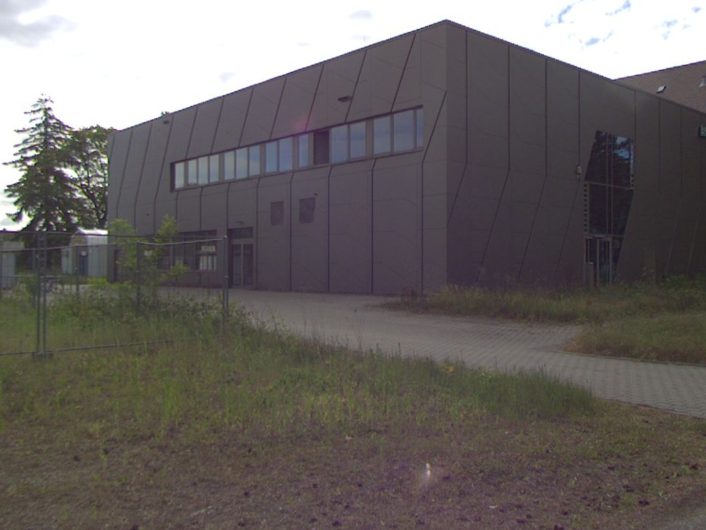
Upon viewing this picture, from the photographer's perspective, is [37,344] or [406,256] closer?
[37,344]

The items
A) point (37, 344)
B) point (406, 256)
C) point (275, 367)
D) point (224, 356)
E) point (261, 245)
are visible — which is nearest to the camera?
point (275, 367)

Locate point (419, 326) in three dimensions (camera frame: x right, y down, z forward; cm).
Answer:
(153, 135, 1635)

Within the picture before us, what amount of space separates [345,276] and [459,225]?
5994 millimetres

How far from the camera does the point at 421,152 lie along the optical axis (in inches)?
1059

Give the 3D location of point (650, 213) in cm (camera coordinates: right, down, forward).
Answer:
(1536, -256, 3704)

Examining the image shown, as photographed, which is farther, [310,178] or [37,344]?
[310,178]

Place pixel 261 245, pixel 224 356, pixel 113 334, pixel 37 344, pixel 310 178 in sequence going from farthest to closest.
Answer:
pixel 261 245 > pixel 310 178 > pixel 113 334 > pixel 37 344 > pixel 224 356

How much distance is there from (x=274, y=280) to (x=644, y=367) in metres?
24.5

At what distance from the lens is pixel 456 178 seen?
26.3 m

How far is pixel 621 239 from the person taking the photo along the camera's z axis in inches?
1374

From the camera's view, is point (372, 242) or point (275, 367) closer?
point (275, 367)

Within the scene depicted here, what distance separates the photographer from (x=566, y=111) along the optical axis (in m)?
31.5

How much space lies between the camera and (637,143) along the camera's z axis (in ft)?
118

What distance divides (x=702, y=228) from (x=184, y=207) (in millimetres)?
29793

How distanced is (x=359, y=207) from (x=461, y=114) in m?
5.72

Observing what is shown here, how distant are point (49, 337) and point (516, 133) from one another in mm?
21383

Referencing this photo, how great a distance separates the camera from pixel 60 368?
9.81 meters

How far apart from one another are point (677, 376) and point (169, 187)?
35.6m

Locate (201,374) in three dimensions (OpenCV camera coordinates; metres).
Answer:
(-2.00, 1.39, 9.26)

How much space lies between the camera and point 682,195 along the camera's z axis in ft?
130

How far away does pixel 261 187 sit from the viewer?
113ft

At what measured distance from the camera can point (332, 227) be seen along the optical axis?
101 feet
